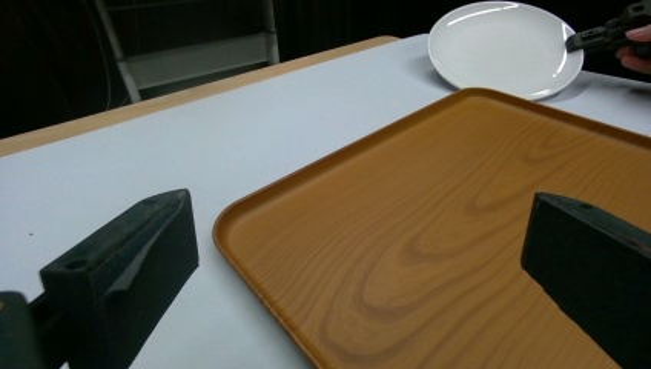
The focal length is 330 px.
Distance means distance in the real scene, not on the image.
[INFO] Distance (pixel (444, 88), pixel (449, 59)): 0.061 meters.
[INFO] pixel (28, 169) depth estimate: 0.319 meters.
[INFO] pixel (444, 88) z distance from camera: 0.462 meters.
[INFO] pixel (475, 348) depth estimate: 0.177 meters.
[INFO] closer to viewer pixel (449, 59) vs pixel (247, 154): Pixel (247, 154).
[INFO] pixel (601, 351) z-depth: 0.175 meters.
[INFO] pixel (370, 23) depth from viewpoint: 1.600 meters.
